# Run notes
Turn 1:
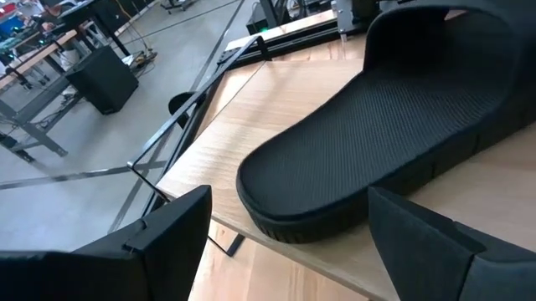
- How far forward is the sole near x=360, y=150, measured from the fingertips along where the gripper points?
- About 5.3cm
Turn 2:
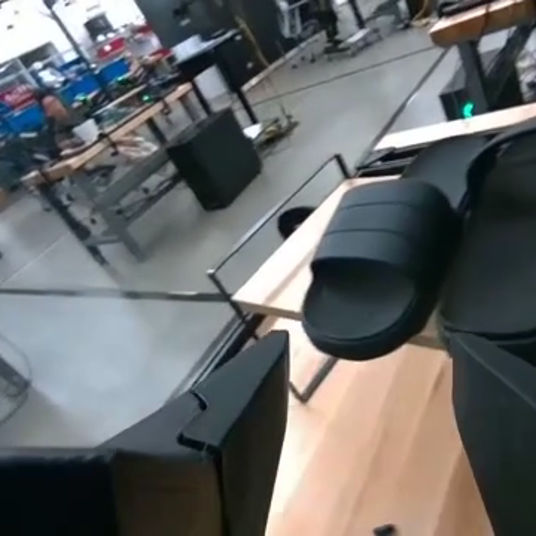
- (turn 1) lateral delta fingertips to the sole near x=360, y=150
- Right 4.3cm
